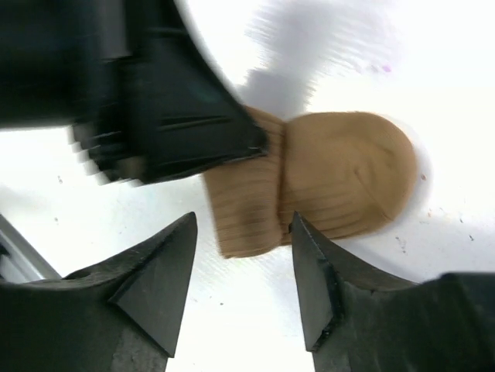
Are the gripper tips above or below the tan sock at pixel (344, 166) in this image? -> Below.
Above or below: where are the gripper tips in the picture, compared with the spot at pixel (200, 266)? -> Above.
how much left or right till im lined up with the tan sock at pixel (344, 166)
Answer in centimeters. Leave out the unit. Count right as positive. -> 5.9
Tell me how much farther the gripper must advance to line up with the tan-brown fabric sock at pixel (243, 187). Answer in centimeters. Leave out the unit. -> 3.3
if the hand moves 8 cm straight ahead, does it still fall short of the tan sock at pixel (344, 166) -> No.
